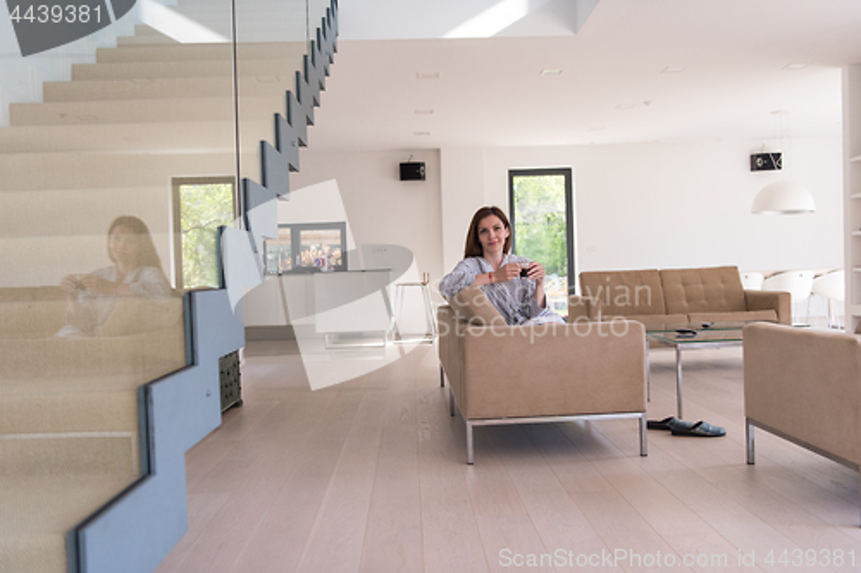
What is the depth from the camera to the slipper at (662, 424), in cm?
326.2
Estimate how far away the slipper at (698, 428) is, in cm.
308.8
